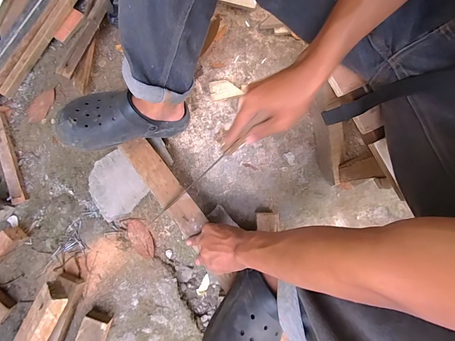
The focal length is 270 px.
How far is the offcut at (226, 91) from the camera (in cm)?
71.3
